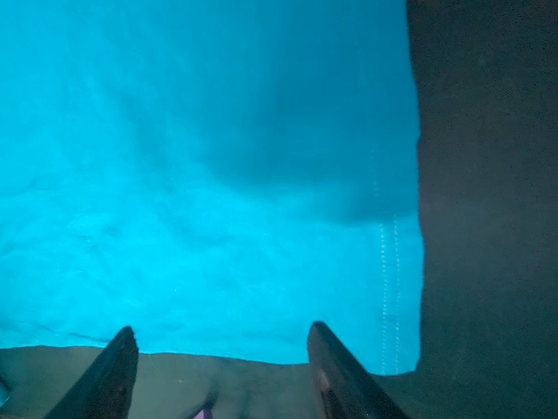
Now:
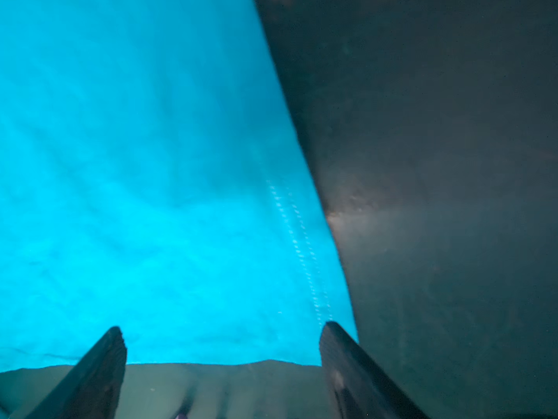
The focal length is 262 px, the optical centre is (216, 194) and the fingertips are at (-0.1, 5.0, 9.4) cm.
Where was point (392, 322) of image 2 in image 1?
[454, 337]
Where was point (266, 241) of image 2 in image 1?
[351, 243]
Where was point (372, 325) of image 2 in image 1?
[433, 338]
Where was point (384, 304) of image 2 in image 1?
[452, 319]
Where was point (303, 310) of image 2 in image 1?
[370, 316]
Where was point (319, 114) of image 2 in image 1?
[442, 123]
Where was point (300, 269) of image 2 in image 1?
[379, 275]
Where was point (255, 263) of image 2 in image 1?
[332, 264]
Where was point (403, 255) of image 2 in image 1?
[488, 272]
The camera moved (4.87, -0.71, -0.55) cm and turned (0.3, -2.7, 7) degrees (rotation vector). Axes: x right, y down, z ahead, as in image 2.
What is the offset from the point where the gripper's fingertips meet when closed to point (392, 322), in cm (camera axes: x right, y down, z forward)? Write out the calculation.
Match in image 1: (454, 337)
Lens distortion: small
With the camera's turn undone = (454, 337) rotated by (-0.3, 2.7, -7) degrees = (495, 313)
Shift in x = 495 - 392 = 103 px
Pixels from centre = 495 - 216 = 279 px
Depth = (focal length · move right - pixels from centre · move ahead) / shift = (262 · 4.87 - 279 · (-0.55)) / 103 = (1275.94 - (-153.45)) / 103 = 1429.39 / 103 = 13.9 cm
Right of the camera ≈ 9.3 cm
Down from the camera ≈ 6.4 cm
From the fingertips = (right, down, depth) - fingertips = (9.3, 6.4, 13.9) - (-0.1, 5.0, 9.4) = (9.4, 1.4, 4.5) cm
Would the fingertips close on that exact spot? no
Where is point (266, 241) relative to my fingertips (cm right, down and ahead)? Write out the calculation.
Match in image 1: (351, 243)
Lens distortion: small
With the camera's turn undone = (351, 243) rotated by (-0.3, 2.7, -7) degrees = (372, 228)
Shift in x = 372 - 266 = 106 px
Pixels from centre = 372 - 216 = 156 px
Depth = (focal length · move right - pixels from centre · move ahead) / shift = (262 · 4.87 - 156 · (-0.55)) / 106 = (1275.94 - (-85.8)) / 106 = 1361.74 / 106 = 12.8 cm
Right of the camera = (x - centre x) · depth / focal length = (266 - 216) · 12.8 / 262 = 2.4 cm
Down from the camera = (y - centre y) · depth / focal length = (241 - 194) · 12.8 / 262 = 2.3 cm
From the fingertips = (right, down, depth) - fingertips = (2.4, 2.3, 12.8) - (-0.1, 5.0, 9.4) = (2.5, -2.7, 3.4) cm
Would the fingertips close on that exact spot? no
